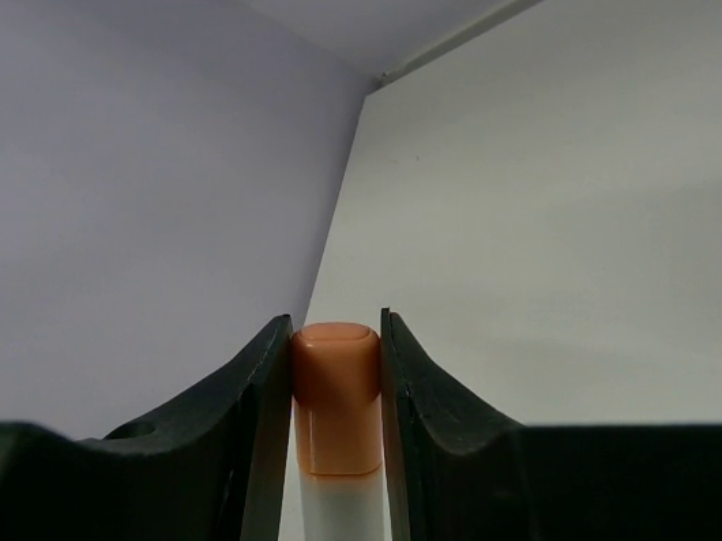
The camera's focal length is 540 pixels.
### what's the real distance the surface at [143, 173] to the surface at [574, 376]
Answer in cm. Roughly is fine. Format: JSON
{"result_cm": 53}

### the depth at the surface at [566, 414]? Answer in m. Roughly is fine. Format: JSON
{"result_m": 0.36}

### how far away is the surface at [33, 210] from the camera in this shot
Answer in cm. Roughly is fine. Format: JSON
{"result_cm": 59}

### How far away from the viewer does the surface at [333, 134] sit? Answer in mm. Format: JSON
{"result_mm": 771}

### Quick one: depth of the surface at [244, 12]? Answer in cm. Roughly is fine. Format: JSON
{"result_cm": 70}

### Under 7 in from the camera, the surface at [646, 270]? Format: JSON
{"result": false}

